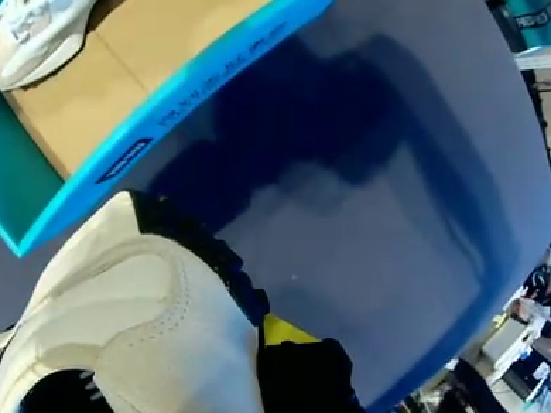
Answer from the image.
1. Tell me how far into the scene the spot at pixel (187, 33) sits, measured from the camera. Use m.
0.271 metres
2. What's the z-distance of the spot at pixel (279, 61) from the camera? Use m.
0.300 metres
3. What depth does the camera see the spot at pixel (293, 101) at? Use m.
0.313 metres
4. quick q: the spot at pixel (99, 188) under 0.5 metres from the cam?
Yep
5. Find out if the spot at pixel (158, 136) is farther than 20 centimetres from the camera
Yep
